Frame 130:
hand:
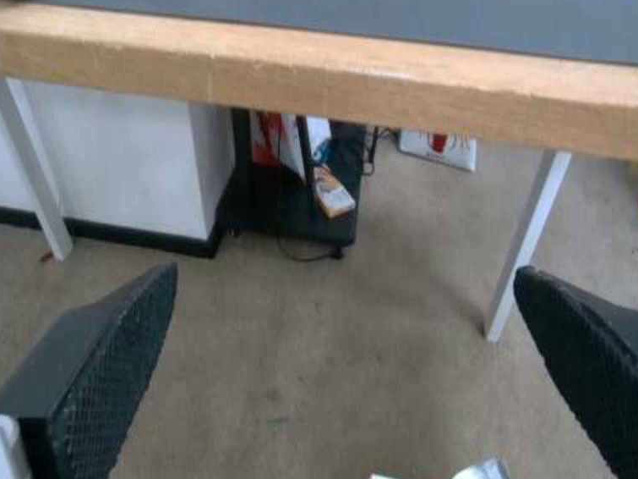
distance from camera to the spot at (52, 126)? About 1.026m
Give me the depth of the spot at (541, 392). About 0.947m
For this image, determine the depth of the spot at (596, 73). About 0.200m
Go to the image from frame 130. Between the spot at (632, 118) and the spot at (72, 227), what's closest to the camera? The spot at (632, 118)
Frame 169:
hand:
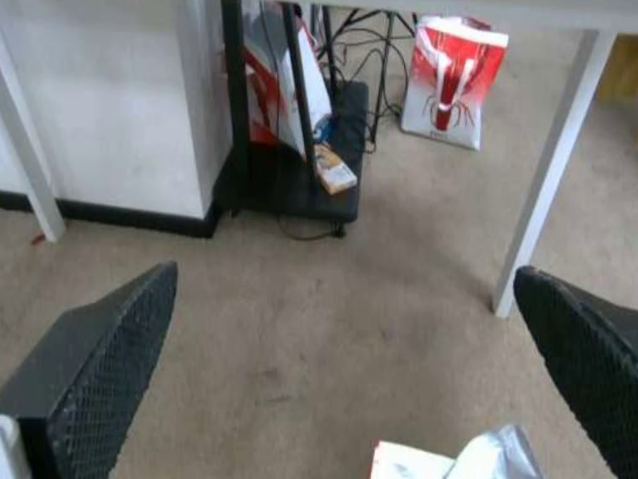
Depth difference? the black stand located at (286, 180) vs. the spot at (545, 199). About 0.379m
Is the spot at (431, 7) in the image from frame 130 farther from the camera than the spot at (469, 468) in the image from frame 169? No
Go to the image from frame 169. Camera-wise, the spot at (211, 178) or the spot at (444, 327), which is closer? The spot at (444, 327)
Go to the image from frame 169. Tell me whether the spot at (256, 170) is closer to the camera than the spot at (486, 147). Yes
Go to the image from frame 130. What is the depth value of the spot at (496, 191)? About 1.465m
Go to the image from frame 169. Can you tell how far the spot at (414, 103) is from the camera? About 1.480m
